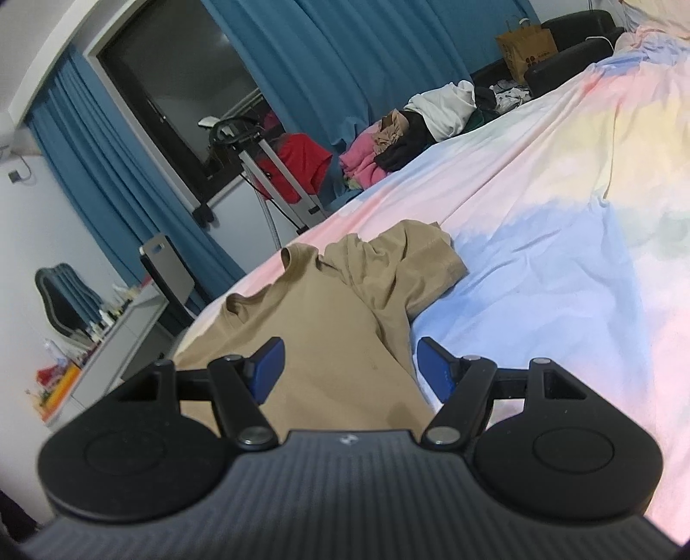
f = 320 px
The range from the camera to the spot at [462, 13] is 129.1 centimeters.
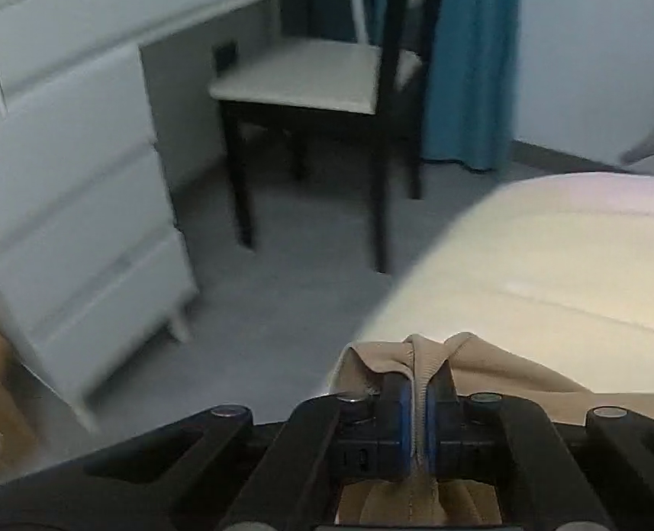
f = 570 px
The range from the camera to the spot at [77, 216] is 86.5 centimeters.
